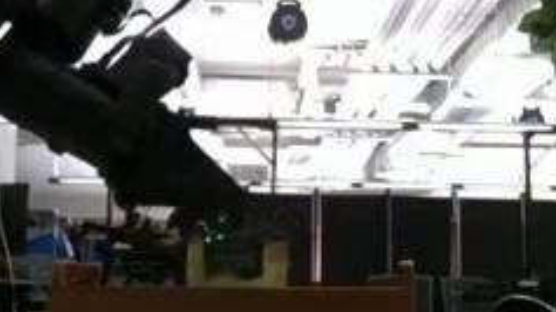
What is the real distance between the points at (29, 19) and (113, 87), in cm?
8.1
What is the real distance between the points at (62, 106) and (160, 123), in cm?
7.0
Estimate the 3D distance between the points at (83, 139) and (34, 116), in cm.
3.8
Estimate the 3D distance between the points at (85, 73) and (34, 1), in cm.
6.8
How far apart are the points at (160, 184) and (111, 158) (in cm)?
3.8
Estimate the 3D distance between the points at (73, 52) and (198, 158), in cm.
13.6
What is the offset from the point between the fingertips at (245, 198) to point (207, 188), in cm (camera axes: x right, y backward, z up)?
-2.6, 2.2, 0.5
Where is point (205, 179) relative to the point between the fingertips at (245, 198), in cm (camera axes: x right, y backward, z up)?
-2.8, 2.2, 1.2
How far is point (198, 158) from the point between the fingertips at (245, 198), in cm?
4.7
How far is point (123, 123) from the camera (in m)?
0.46
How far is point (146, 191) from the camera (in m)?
0.56
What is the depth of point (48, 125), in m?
0.52
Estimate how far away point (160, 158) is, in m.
0.52
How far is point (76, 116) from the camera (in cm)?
52.3
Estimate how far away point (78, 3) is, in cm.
54.9
